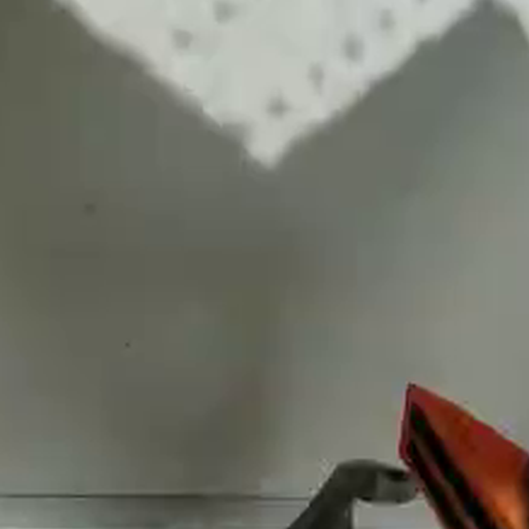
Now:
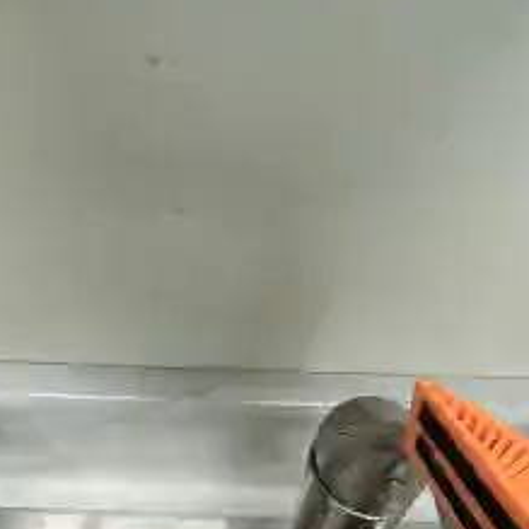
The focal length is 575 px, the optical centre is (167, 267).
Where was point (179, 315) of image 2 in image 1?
[135, 444]
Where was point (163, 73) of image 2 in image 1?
[104, 224]
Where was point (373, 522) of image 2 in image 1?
out of view
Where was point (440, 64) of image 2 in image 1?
[358, 212]
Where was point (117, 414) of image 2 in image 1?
out of view
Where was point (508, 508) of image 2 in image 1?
on the gripper
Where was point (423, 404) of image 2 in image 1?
on the gripper
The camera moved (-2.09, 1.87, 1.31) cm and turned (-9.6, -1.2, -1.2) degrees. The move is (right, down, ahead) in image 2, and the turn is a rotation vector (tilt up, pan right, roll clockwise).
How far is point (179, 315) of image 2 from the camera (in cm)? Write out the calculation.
In image 1: (135, 444)
Lens distortion: small
With the camera's turn undone = (135, 444) rotated by (9.6, 1.2, 1.2) degrees = (145, 342)
Disparity in x = 145 - 179 = -34 px
Pixels from centre = 145 - 167 = -22 px
Depth = (focal length * move right - pixels from centre * move ahead) / disparity = (575 * (-2.09) - (-22) * 1.31) / (-34) = (-1201.75 - (-28.82)) / (-34) = -1172.93 / (-34) = 34.5 cm
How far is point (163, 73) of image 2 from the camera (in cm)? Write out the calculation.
In image 1: (104, 224)
Lens distortion: small
With the camera's turn undone = (104, 224) rotated by (9.6, 1.2, 1.2) degrees = (117, 124)
Disparity in y = 124 - 73 = 51 px
Pixels from centre = 124 - 267 = -143 px
Depth = (focal length * move down - pixels from centre * move ahead) / disparity = (575 * 1.87 - (-143) * 1.31) / 51 = (1075.25 - (-187.33)) / 51 = 1262.58 / 51 = 24.8 cm
